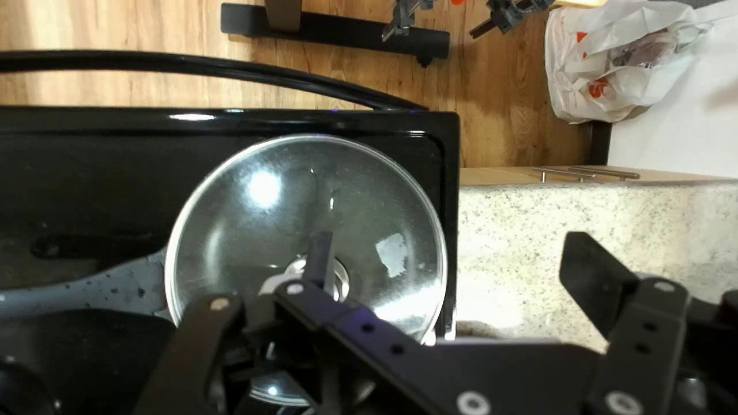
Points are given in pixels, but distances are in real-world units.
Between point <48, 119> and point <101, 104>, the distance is 86.6 centimeters.
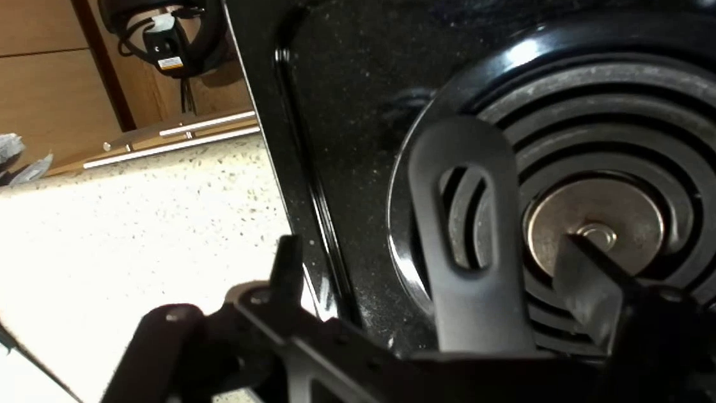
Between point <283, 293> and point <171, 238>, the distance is 24.3 centimeters.
